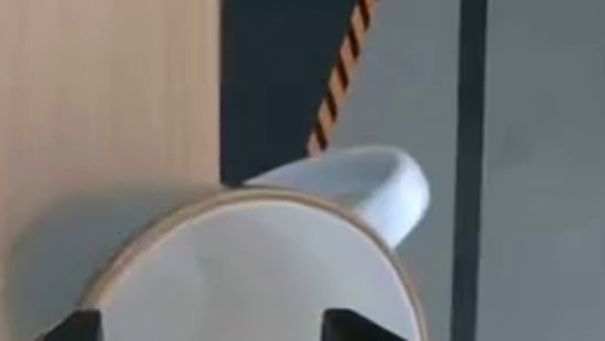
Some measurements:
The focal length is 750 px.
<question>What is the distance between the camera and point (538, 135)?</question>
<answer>1.804 metres</answer>
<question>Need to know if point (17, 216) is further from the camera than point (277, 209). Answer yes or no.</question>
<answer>yes</answer>
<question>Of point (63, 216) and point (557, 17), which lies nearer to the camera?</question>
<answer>point (63, 216)</answer>
